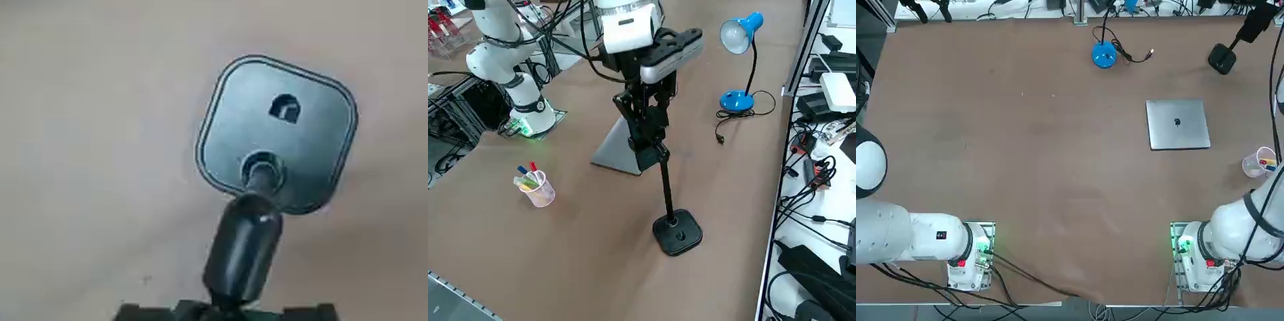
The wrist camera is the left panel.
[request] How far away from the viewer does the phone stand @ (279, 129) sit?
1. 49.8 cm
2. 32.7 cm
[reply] 1. 49.8 cm
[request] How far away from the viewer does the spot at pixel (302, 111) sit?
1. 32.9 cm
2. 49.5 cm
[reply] 2. 49.5 cm
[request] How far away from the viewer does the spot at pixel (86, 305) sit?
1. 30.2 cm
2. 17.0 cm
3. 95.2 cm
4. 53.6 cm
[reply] 4. 53.6 cm
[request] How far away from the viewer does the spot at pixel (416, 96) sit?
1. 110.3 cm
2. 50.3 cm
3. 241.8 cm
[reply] 2. 50.3 cm
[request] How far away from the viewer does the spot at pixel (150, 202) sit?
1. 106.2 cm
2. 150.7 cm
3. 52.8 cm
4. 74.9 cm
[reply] 3. 52.8 cm
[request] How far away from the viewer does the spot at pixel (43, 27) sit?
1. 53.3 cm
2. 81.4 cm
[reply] 1. 53.3 cm
